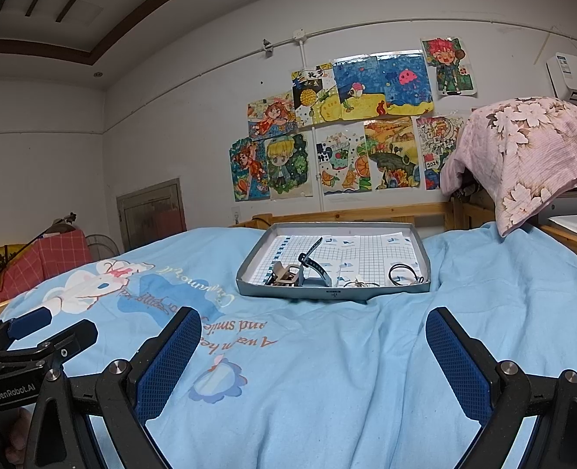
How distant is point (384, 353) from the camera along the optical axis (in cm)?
26.1

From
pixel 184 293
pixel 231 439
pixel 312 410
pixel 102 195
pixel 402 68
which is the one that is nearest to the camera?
pixel 231 439

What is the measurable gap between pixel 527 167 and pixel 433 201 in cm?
82.3

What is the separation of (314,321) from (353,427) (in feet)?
0.664

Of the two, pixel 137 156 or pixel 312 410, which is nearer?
pixel 312 410

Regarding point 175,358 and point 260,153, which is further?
point 260,153

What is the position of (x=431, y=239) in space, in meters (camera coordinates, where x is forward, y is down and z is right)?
(0.561, 0.012, 0.331)

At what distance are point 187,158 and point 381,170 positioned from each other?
49.90 inches

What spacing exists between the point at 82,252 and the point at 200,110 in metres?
1.444

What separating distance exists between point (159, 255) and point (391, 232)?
568mm

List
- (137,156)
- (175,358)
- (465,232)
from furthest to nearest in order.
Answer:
(137,156)
(465,232)
(175,358)

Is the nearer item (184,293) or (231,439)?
(231,439)

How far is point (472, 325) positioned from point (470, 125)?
0.660 meters

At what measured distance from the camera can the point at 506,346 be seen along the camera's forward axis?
17.3 centimetres

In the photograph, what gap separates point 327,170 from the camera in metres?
1.364

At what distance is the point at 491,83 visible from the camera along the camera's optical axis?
91.8 centimetres

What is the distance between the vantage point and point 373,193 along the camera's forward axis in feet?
4.250

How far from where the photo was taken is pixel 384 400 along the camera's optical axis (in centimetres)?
18.9

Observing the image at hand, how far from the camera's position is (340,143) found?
1.310 metres

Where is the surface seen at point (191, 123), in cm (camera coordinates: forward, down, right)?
(165.5, -75.7, -67.8)

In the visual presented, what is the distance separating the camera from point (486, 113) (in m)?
0.542

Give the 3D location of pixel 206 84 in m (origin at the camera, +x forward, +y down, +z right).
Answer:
(1.557, -1.010, -0.575)

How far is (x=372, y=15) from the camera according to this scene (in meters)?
1.077
